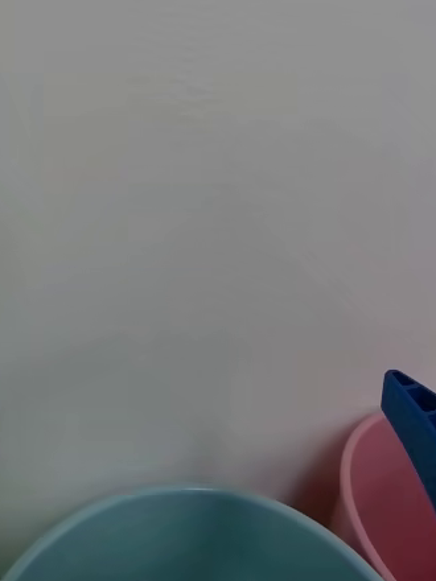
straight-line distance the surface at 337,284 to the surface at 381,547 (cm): 19
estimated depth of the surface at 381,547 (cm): 35
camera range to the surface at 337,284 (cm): 26
